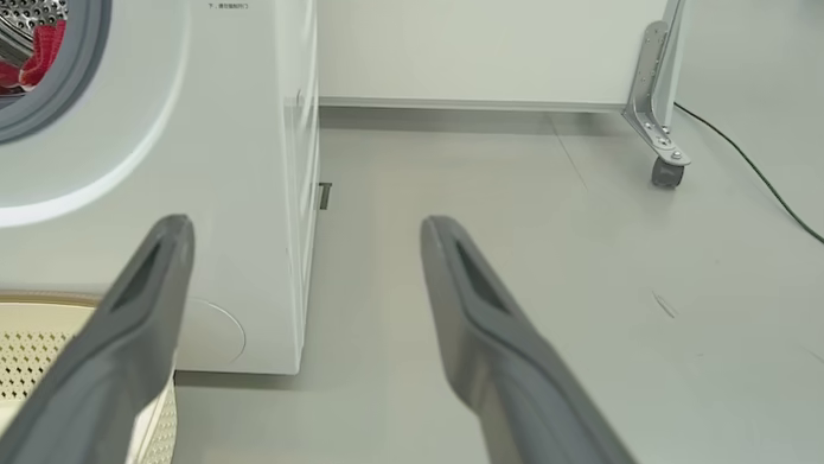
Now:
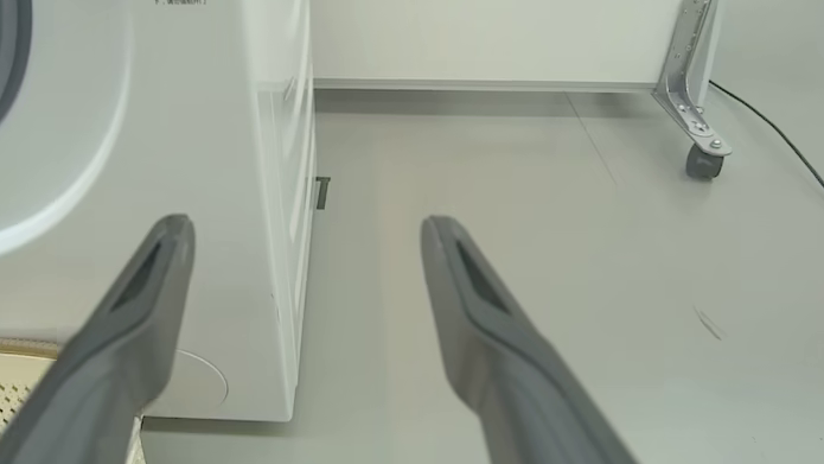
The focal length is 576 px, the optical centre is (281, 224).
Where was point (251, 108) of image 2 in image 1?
[278, 92]
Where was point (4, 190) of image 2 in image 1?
[71, 161]
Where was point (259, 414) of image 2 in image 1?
[270, 368]
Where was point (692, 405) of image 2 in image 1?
[649, 371]
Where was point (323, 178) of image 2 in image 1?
[325, 183]
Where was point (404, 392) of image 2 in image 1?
[397, 358]
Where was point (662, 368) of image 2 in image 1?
[623, 341]
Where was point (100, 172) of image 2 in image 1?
[153, 144]
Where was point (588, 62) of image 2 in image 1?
[564, 84]
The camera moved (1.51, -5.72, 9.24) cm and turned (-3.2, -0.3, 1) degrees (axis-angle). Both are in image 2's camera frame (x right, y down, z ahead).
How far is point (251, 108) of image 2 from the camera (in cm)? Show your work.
Same point in image 1: (278, 92)
Lens distortion: small
Without the rotation = (278, 92) rotated by (3.2, 0.3, -1) degrees = (278, 58)
Parallax in y = 58 - 108 = -50 px
Pixels from centre = 58 - 224 = -166 px
Depth = (focal length * move down - pixels from centre * move ahead) / parallax = (576 * (-5.72) - (-166) * 9.24) / (-50) = (-3294.72 - (-1533.84)) / (-50) = -1760.88 / (-50) = 35.2 cm
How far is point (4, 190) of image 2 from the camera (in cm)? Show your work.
Same point in image 1: (71, 161)
Lens distortion: small
Without the rotation = (71, 161) rotated by (3.2, 0.3, -1) degrees = (71, 132)
Parallax in x = 71 - 4 = 67 px
Pixels from centre = 71 - 281 = -210 px
Depth = (focal length * move right - pixels from centre * move ahead) / parallax = (576 * 1.51 - (-210) * 9.24) / 67 = (869.76 - (-1940.4)) / 67 = 2810.16 / 67 = 41.9 cm
